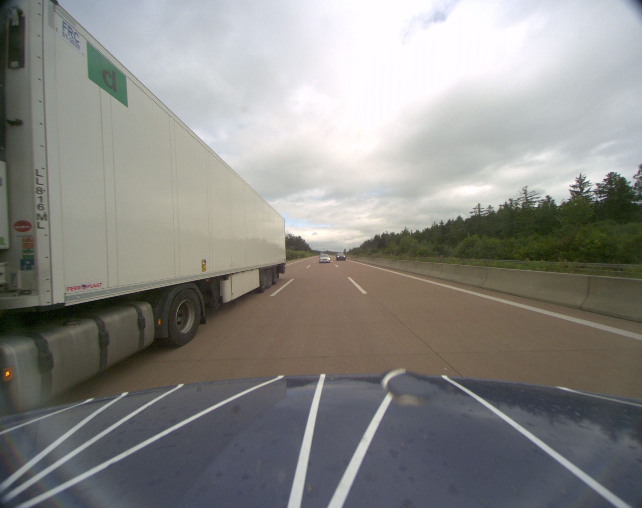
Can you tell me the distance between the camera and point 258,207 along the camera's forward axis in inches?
361

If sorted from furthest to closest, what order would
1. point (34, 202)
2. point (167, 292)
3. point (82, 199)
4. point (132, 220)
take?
point (167, 292), point (132, 220), point (82, 199), point (34, 202)

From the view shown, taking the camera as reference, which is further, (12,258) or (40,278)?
(40,278)

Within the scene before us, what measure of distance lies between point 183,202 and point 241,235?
114 inches

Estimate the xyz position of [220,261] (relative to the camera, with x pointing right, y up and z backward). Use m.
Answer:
(-2.40, -0.17, -5.68)

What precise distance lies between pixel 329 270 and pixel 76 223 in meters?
19.5

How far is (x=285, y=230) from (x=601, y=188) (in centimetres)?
9894

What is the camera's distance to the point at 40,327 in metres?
2.22

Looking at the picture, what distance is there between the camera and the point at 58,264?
2.27 meters

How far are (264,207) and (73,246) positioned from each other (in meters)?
8.05

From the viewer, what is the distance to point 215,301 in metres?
5.90

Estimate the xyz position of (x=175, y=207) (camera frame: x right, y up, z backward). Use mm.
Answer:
(-2450, 772, -4009)

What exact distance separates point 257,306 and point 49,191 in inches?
235

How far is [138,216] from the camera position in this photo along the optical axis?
3.21m

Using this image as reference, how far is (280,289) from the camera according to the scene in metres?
11.3

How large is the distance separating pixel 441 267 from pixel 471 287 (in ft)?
9.94

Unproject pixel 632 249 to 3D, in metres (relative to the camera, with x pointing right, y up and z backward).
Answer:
(41.59, 0.55, -31.18)

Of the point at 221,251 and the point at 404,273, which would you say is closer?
the point at 221,251

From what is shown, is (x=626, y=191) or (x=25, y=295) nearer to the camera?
(x=25, y=295)

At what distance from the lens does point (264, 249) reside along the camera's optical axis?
9.94m

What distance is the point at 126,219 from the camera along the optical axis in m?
3.01

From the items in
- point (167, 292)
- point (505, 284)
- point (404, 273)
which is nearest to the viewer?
point (167, 292)

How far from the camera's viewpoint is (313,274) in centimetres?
1894
